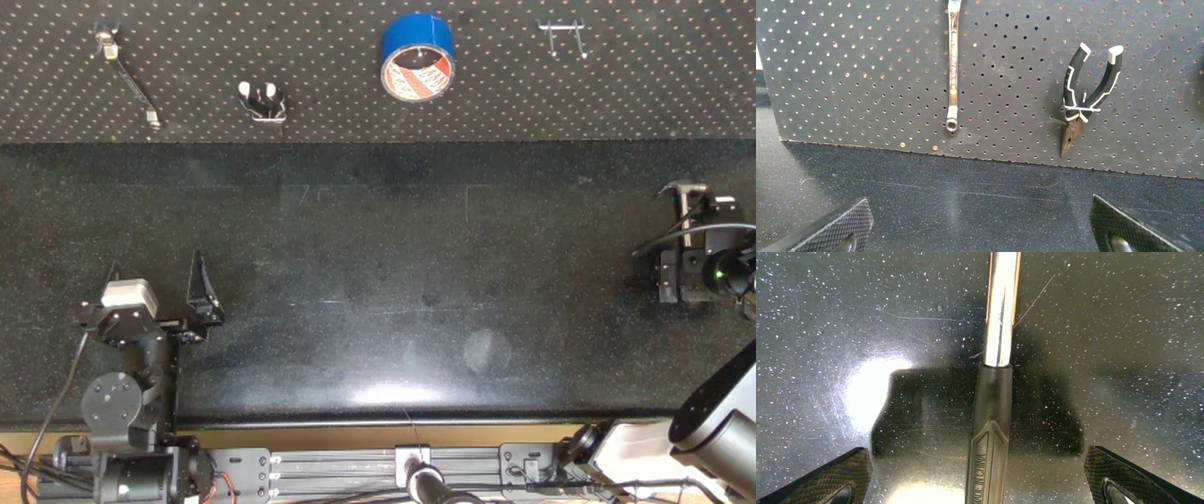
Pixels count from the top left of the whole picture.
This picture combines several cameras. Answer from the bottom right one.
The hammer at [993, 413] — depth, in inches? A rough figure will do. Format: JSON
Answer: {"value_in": 3}
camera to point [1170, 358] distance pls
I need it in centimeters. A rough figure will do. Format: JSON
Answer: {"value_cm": 9}
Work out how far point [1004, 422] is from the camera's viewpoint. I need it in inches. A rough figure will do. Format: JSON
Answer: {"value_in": 3}
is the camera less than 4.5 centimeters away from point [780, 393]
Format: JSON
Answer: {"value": false}
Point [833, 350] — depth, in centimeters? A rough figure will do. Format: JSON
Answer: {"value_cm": 9}
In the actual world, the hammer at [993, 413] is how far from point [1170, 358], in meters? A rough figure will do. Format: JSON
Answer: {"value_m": 0.08}
